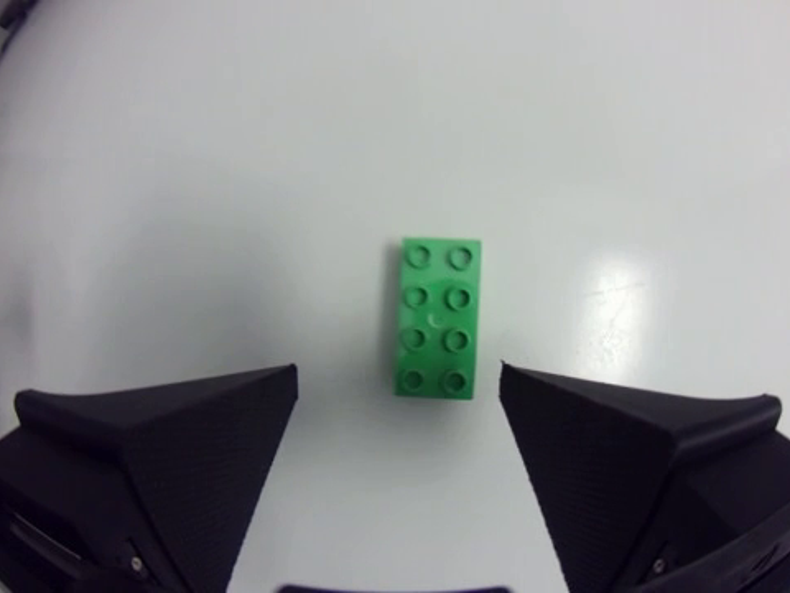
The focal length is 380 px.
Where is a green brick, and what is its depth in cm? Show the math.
Location: (438, 310)
Edges: (433, 397), (442, 240)
Apparent size = sqrt((442 - 433)^2 + (397 - 240)^2) = 157 px
Real size: about 6.3 cm
Depth = focal length * real size / apparent size = 380 * 6.3 / 157 = 15.2 cm
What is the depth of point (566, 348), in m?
0.15
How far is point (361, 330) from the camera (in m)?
0.16
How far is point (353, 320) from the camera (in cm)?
16.5
